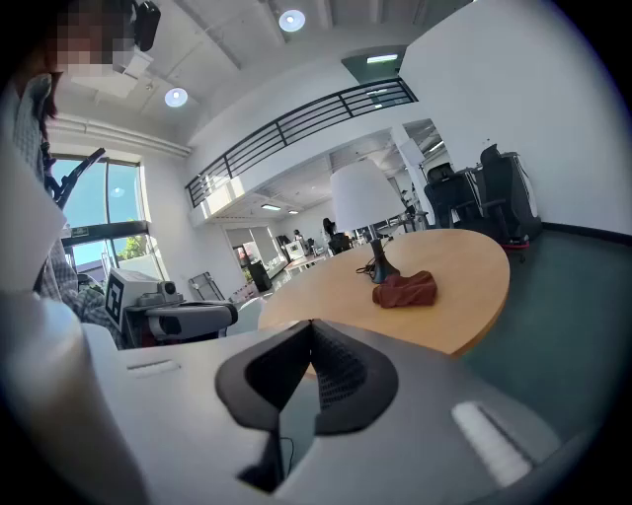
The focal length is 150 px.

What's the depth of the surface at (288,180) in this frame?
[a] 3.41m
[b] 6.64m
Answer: [a] 3.41m
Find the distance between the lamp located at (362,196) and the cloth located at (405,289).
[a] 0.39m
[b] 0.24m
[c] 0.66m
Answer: [b] 0.24m
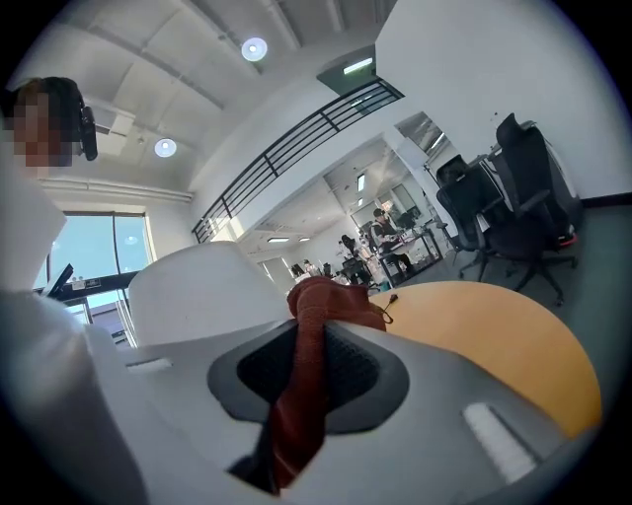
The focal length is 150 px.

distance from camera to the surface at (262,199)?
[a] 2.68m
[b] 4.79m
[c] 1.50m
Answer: [a] 2.68m
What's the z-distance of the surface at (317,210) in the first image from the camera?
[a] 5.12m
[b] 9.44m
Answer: [a] 5.12m
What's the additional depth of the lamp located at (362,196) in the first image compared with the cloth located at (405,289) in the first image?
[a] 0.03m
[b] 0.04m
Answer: [b] 0.04m
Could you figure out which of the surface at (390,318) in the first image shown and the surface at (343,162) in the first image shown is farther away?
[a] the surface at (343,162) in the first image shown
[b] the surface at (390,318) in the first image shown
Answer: [a] the surface at (343,162) in the first image shown
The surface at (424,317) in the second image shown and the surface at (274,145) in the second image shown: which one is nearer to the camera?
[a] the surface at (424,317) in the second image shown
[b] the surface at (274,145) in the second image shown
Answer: [a] the surface at (424,317) in the second image shown
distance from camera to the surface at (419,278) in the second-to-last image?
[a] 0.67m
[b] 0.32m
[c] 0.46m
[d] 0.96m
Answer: [b] 0.32m
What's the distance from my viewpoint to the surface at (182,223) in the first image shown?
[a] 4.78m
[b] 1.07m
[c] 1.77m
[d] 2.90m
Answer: [d] 2.90m
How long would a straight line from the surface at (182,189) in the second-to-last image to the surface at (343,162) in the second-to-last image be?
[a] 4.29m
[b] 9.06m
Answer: [a] 4.29m
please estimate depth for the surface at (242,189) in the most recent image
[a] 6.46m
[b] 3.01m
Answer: [b] 3.01m
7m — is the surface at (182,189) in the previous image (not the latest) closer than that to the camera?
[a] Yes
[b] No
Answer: [a] Yes
